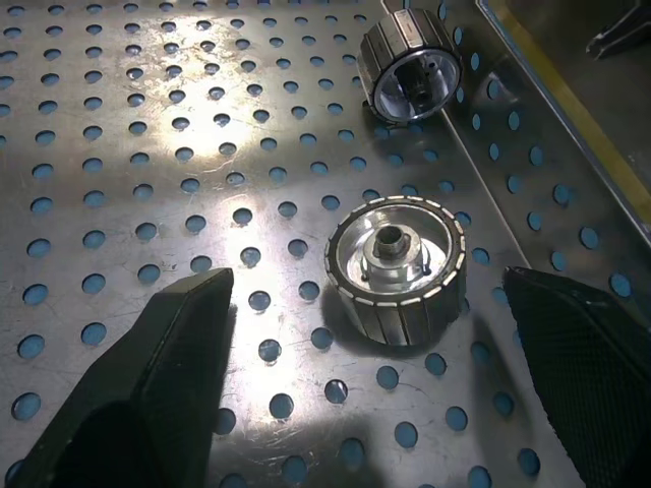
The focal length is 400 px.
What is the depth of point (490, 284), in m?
0.128
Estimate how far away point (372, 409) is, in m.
0.105
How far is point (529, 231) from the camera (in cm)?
13.2
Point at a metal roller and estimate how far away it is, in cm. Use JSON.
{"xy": [397, 251], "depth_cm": 9.5}
